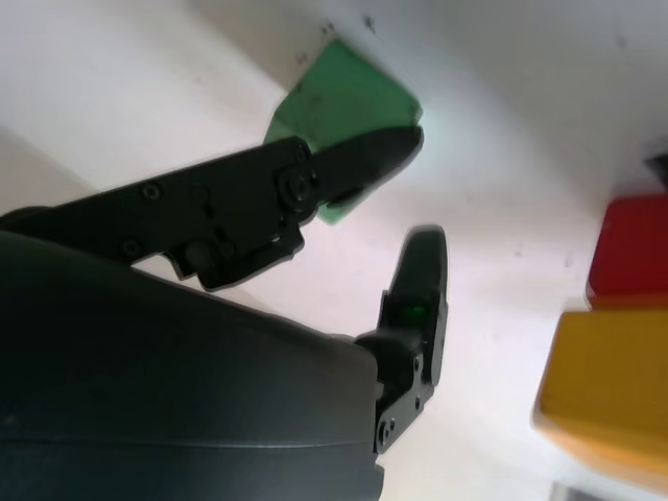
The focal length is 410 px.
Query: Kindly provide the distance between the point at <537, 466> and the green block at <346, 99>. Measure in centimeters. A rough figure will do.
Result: 83 centimeters
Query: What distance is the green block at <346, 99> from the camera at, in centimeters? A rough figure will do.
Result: 16 centimeters
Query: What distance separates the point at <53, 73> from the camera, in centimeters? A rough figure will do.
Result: 31 centimeters
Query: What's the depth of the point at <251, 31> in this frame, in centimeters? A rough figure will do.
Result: 18 centimeters
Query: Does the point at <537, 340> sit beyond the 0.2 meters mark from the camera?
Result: yes
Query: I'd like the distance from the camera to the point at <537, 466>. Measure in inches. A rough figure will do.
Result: 30 inches
